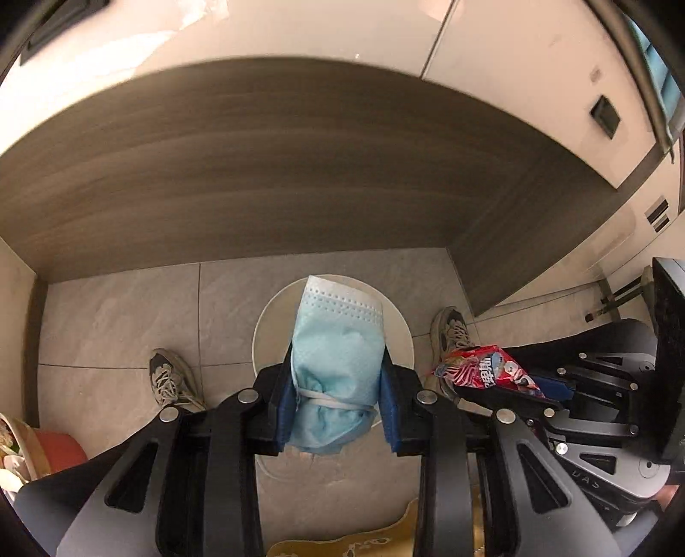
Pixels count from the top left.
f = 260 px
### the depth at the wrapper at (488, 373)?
Roughly 14.3 cm from the viewpoint.

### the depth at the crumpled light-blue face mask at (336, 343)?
Roughly 9.1 cm from the viewpoint.

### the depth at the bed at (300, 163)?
Roughly 44.7 cm from the viewpoint.

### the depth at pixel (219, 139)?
Roughly 35.3 cm from the viewpoint.

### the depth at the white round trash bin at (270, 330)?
Roughly 38.8 cm from the viewpoint.

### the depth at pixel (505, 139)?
Roughly 43.7 cm from the viewpoint.

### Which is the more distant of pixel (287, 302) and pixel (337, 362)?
Pixel (287, 302) is further.

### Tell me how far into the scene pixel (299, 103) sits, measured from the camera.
Close to 33.1 cm.

